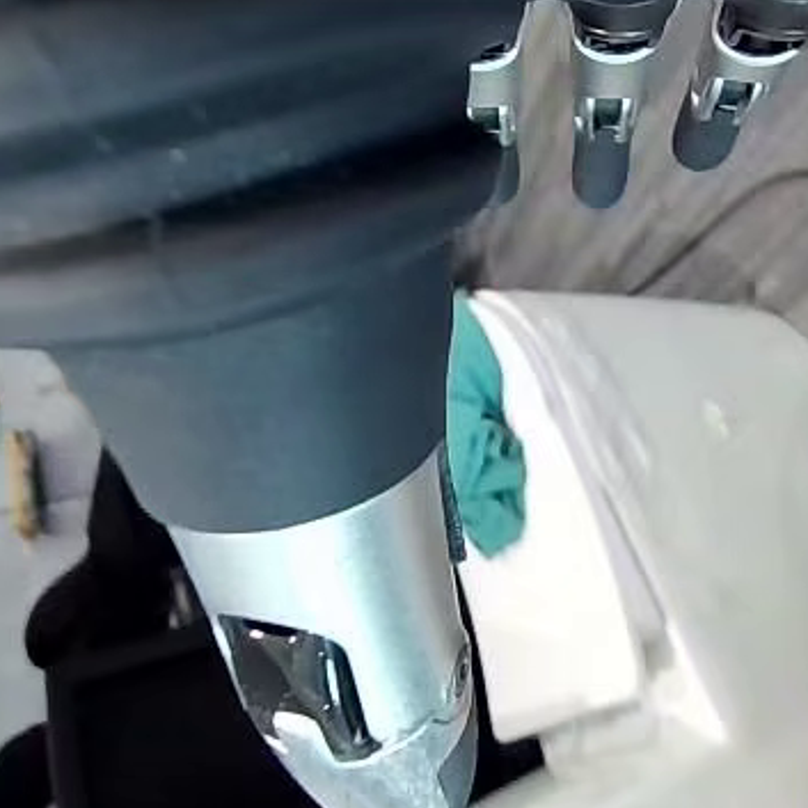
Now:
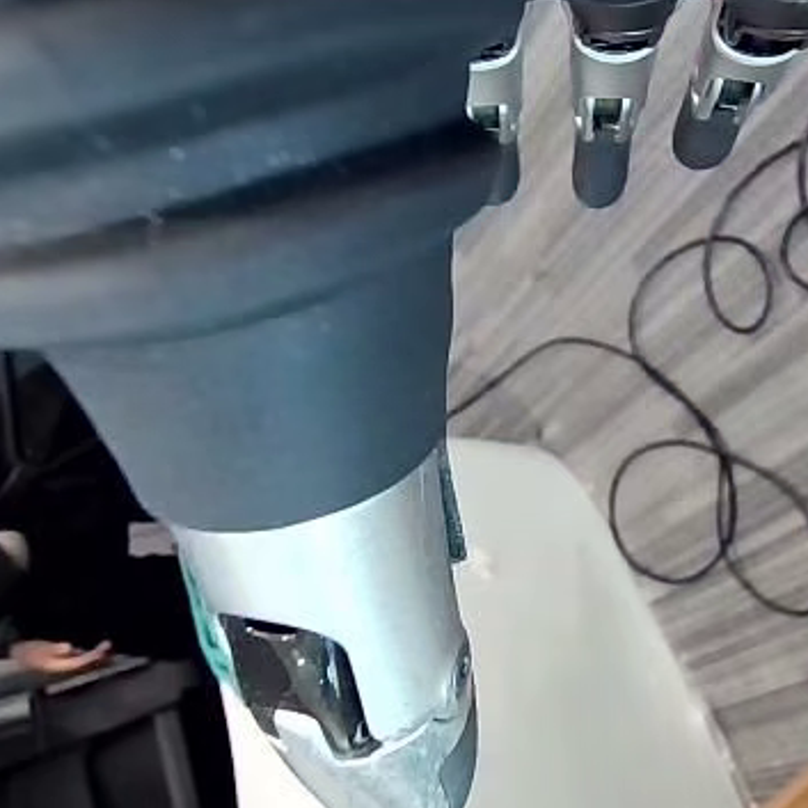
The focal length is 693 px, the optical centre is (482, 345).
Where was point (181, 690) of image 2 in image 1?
hidden
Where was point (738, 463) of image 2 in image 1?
out of view
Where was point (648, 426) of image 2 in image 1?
out of view
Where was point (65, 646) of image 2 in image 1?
hidden
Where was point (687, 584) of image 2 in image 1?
out of view
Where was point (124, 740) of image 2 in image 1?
hidden
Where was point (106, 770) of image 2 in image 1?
hidden
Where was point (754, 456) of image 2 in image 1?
out of view
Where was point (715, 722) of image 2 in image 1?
out of view
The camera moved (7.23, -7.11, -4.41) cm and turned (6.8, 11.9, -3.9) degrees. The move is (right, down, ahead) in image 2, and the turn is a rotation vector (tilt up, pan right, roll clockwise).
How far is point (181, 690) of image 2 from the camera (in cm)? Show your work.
In image 1: hidden, so can't triangulate
Depth ≈ 101.1 cm
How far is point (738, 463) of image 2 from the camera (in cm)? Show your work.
In image 1: out of view, so can't triangulate
Depth ≈ 74.6 cm
